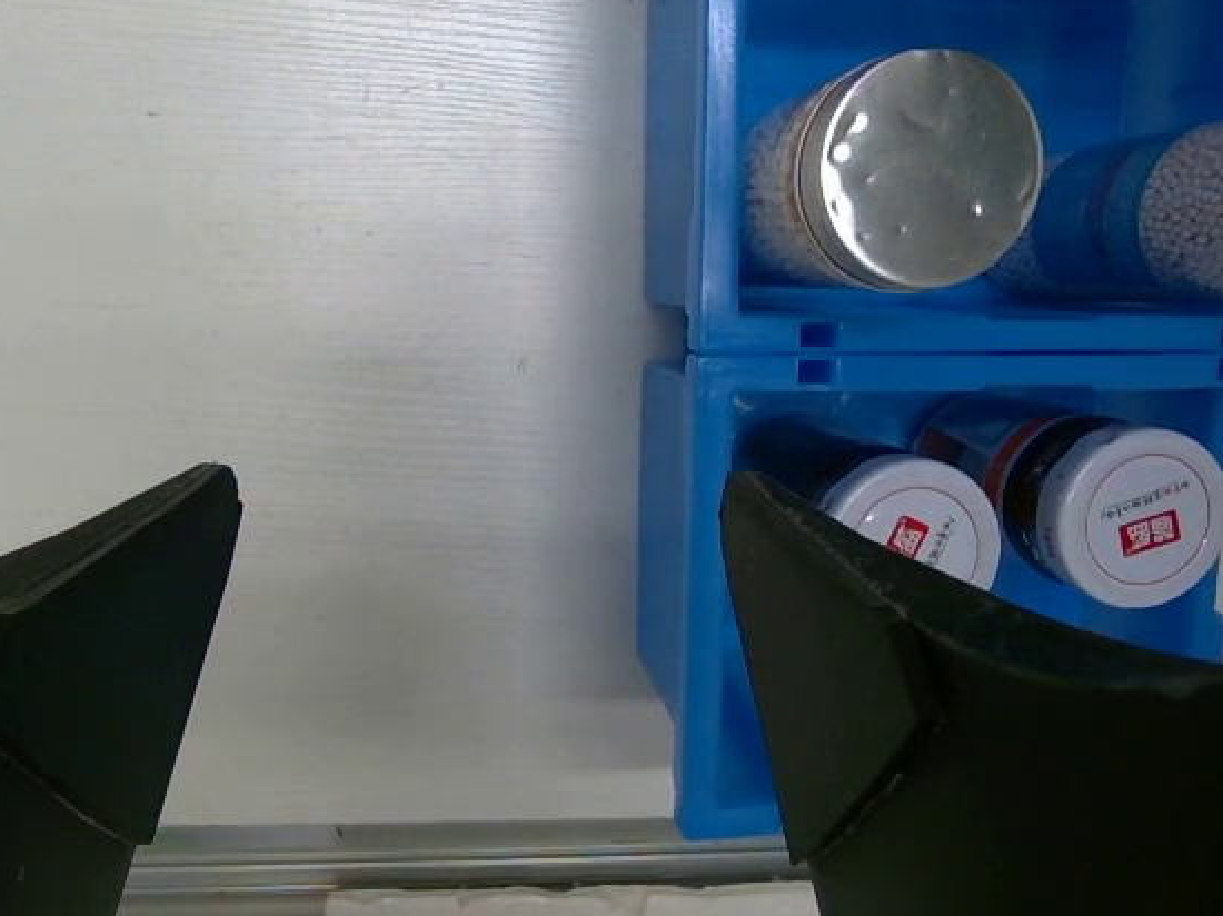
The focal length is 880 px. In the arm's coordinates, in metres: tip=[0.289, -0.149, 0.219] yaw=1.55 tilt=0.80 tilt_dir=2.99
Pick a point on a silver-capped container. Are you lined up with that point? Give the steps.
Silver-capped container: at (895, 181)
Where the gripper would land if it went straight down: (426, 386)
Gap right in the image ≈ 0.105 m
Gap up in the image ≈ 0.061 m
Image right, in the arm's axes = (cos(yaw), sin(yaw)) = (cos(1.55), sin(1.55)) = (0.021, 1.000)
Image up, in the arm's axes = (-sin(yaw), cos(yaw)) = (-1.000, 0.021)
Move = gap right × image right + gap up × image up = 0.105 × (0.021, 1.000) + 0.061 × (-1.000, 0.021) = (-0.059, 0.106) m
New position = tip + move = (0.289, -0.149) + (-0.059, 0.106) = (0.230, -0.043) m
Distance to move = √((-0.059)² + 0.106²) = 0.121 m
Lined up (within 0.02 m)? 0.121 ≥ 0.02, so no
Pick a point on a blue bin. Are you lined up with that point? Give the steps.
Blue bin: at (703, 405)
Where the gripper would land if it went straight down: (426, 386)
Gap right in the image ≈ 0.075 m
Gap up in the image ≈ 0.004 m
Image right, in the arm's axes = (cos(yaw), sin(yaw)) = (cos(1.55), sin(1.55)) = (0.021, 1.000)
Image up, in the arm's axes = (-sin(yaw), cos(yaw)) = (-1.000, 0.021)
Move = gap right × image right + gap up × image up = 0.075 × (0.021, 1.000) + 0.004 × (-1.000, 0.021) = (-0.002, 0.075) m
New position = tip + move = (0.289, -0.149) + (-0.002, 0.075) = (0.287, -0.074) m
Distance to move = √((-0.002)² + 0.075²) = 0.075 m
Lined up (within 0.02 m)? 0.075 ≥ 0.02, so no
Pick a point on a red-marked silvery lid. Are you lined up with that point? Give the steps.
Red-marked silvery lid: at (1132, 510)
Where the gripper would land if it went straight down: (426, 386)
Gap right in the image ≈ 0.227 m
Gap up in the image ≈ -0.034 m
Image right, in the arm's axes = (cos(yaw), sin(yaw)) = (cos(1.55), sin(1.55)) = (0.021, 1.000)
Image up, in the arm's axes = (-sin(yaw), cos(yaw)) = (-1.000, 0.021)
Move = gap right × image right + gap up × image up = 0.227 × (0.021, 1.000) + (-0.034) × (-1.000, 0.021) = (0.039, 0.226) m
New position = tip + move = (0.289, -0.149) + (0.039, 0.226) = (0.328, 0.077) m
Distance to move = √(0.039² + 0.226²) = 0.229 m
Lined up (within 0.02 m)? 0.229 ≥ 0.02, so no
